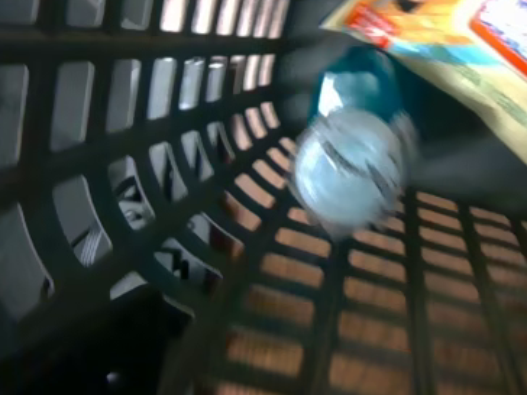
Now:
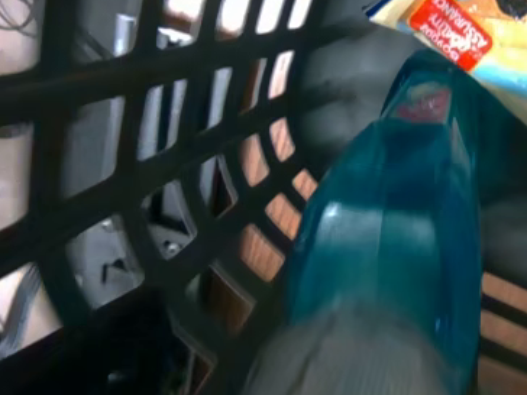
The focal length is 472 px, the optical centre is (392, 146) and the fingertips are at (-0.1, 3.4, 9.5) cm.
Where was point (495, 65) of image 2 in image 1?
[401, 42]
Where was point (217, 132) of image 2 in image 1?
[217, 105]
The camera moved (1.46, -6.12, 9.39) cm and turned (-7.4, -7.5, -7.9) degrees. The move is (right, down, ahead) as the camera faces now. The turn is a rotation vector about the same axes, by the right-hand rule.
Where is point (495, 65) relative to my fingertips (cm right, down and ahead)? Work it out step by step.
Same point in image 1: (401, 42)
Lens distortion: small
With the camera's turn undone = (401, 42) rotated by (7.4, 7.5, 7.9) degrees = (484, -19)
Parallax in y = -19 − 65 = -84 px
Pixels from centre = -19 − 146 = -165 px
Depth = (focal length × move down − pixels from centre × move ahead) / parallax = (472 × (-6.12) − (-165) × 9.39) / (-84) = (-2888.64 − (-1549.35)) / (-84) = -1339.29 / (-84) = 15.9 cm
Right of the camera = (x − centre x) × depth / focal length = (495 − 392) × 15.9 / 472 = 3.5 cm
Down from the camera = (y − centre y) × depth / focal length = (65 − 146) × 15.9 / 472 = -2.7 cm
From the fingertips = (right, down, depth) − fingertips = (3.5, -2.7, 15.9) − (-0.1, 3.4, 9.5) = (3.6, -6.1, 6.4) cm
Would the fingertips close on that exact spot? no
